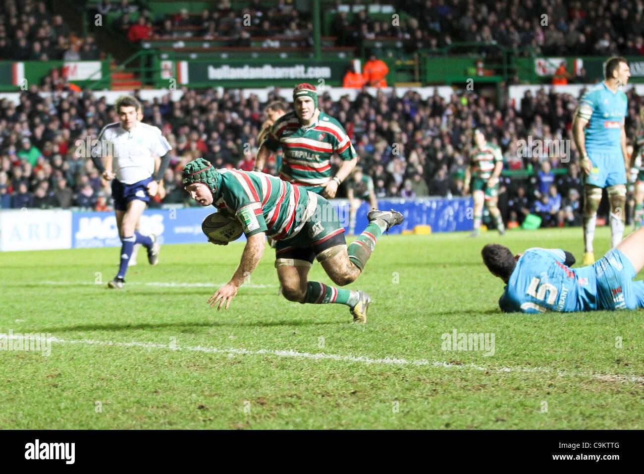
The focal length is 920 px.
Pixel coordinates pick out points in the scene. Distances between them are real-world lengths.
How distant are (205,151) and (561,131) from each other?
1214 cm

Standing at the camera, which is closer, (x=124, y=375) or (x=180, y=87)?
(x=124, y=375)

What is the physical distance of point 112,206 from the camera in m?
21.6

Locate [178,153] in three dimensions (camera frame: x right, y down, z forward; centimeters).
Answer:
(-375, -217, 2392)

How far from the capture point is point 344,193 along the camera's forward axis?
25312 mm

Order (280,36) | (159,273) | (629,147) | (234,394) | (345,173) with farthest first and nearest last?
1. (280,36)
2. (629,147)
3. (159,273)
4. (345,173)
5. (234,394)

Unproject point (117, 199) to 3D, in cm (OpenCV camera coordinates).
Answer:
(-258, -47, 1162)

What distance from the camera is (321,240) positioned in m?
7.18

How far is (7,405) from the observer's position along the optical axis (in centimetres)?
511

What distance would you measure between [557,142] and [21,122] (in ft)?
53.5

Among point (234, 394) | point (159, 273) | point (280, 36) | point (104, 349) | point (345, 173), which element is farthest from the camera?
point (280, 36)

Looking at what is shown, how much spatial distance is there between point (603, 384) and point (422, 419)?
1304mm

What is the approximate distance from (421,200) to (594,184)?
519 inches

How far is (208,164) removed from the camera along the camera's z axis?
6406 mm

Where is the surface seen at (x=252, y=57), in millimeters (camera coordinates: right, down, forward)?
(-2290, -5909, 30219)

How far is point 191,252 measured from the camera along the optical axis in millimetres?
18109

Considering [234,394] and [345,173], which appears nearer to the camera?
[234,394]

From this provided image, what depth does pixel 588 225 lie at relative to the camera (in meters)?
12.1

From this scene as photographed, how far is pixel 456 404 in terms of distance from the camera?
16.1 feet

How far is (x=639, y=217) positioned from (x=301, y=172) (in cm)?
792

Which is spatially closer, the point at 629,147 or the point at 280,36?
the point at 629,147

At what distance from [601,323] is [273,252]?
36.8ft
